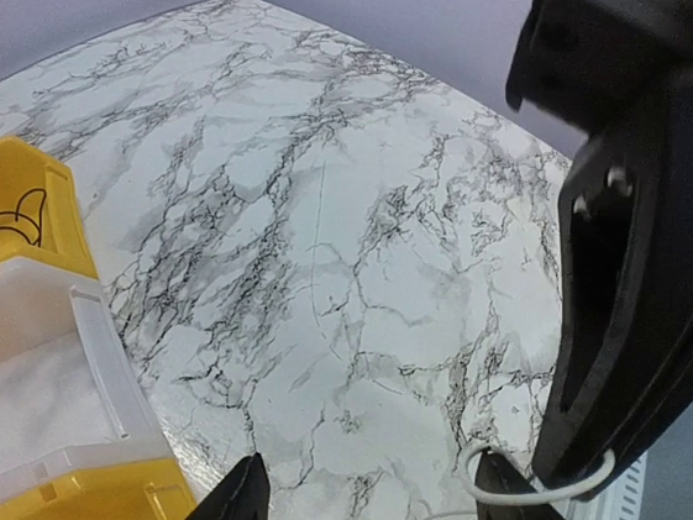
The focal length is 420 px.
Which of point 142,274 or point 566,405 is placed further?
point 142,274

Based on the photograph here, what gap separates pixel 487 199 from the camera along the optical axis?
1.467ft

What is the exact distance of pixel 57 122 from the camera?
351 mm

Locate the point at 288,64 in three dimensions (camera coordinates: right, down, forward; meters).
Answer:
(-0.081, -0.264, 0.522)

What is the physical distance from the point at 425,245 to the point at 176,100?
0.31 meters

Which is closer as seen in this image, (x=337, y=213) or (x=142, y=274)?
(x=142, y=274)

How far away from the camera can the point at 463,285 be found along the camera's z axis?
35.7 cm

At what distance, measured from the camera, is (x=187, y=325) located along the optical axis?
0.27 m

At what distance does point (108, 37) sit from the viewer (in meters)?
0.47

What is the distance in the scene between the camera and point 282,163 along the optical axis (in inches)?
15.42

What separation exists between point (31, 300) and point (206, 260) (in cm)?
13.7

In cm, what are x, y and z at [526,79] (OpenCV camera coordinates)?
(4.2, -4.2, 8.5)

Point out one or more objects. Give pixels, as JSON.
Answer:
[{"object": "white cable", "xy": [528, 498]}]

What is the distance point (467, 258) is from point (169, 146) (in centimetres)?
30.4

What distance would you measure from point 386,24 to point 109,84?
465 millimetres

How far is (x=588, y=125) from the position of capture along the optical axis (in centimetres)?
8.3

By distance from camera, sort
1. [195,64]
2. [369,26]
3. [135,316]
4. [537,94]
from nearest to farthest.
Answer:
[537,94] → [135,316] → [195,64] → [369,26]

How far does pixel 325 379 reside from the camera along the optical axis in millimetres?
273
